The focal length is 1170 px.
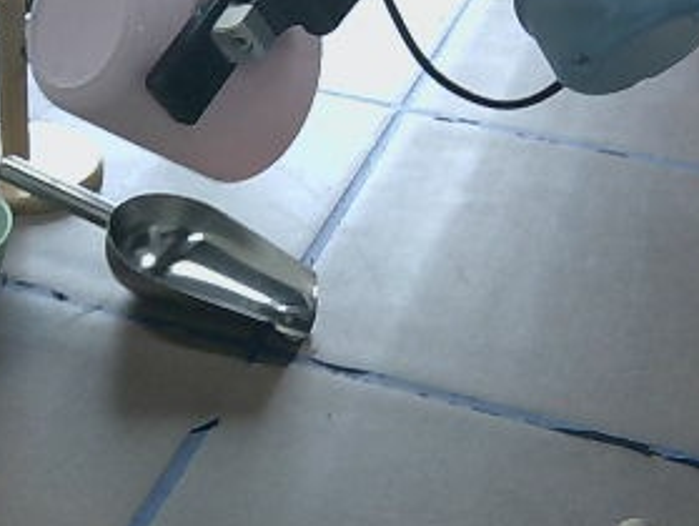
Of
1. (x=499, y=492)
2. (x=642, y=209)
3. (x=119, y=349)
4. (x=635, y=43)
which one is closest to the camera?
(x=635, y=43)

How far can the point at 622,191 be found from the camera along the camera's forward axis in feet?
3.205

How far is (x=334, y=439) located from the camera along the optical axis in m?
0.667

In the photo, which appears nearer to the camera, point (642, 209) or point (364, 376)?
point (364, 376)

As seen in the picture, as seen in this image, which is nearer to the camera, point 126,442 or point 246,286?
point 126,442

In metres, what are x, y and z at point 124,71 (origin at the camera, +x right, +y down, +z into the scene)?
(-0.071, -0.060, 0.362)

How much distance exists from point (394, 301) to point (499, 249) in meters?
0.117

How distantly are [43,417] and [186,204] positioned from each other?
0.195 metres

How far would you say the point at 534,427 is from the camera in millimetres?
694

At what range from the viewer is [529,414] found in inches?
27.77

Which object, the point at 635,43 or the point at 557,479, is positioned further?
the point at 557,479

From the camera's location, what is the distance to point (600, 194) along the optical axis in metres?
0.969

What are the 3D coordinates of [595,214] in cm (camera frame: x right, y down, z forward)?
(19.7, -3.9, 93.7)

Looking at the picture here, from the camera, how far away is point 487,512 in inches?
24.72

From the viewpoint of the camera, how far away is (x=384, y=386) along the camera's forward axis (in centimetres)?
71.3

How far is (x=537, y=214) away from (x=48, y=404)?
1.412ft

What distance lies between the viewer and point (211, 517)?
0.604m

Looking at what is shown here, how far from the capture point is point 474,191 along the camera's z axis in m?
0.951

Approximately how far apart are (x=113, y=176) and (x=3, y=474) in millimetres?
347

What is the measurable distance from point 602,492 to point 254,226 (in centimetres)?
33.9

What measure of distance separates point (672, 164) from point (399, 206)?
27.7 cm

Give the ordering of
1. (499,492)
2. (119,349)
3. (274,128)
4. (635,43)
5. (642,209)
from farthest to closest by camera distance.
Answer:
(642,209) > (119,349) > (499,492) > (635,43) > (274,128)

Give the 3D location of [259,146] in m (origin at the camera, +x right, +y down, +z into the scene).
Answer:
(-0.032, -0.041, 0.412)
